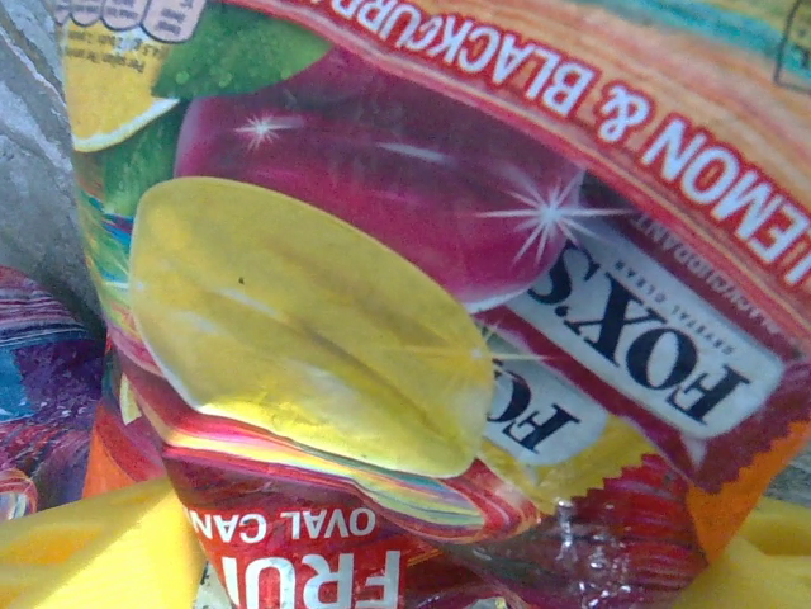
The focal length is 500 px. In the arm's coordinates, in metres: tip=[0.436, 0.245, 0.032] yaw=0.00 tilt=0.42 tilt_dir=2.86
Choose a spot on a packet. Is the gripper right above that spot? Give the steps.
Packet: pixel (449, 272)
Going straight down, the gripper lands at: (412, 492)
Offset right in the picture ≈ 0.015 m
Offset up in the picture ≈ 0.050 m
Picture right, in the arm's axes = (cos(yaw), sin(yaw)) = (cos(0.00), sin(0.00)) = (1.000, 0.000)
Picture up, in the arm's axes = (-sin(yaw), cos(yaw)) = (0.000, 1.000)
Move = offset right × picture right + offset up × picture up = 0.015 × (1.000, 0.000) + 0.050 × (0.000, 1.000) = (0.015, 0.050) m
Target = tip + move = (0.436, 0.245) + (0.015, 0.050) = (0.451, 0.295) m
Length of the move = √(0.015² + 0.050²) = 0.052 m
Lined up (within 0.02 m)? 0.052 ≥ 0.02, so no
